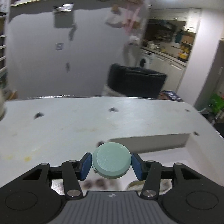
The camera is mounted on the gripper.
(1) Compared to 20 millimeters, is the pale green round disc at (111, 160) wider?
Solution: yes
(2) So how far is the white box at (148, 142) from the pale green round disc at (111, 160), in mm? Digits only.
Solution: 207
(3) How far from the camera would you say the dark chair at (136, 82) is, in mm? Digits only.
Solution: 677
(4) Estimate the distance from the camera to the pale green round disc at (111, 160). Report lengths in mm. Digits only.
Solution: 130
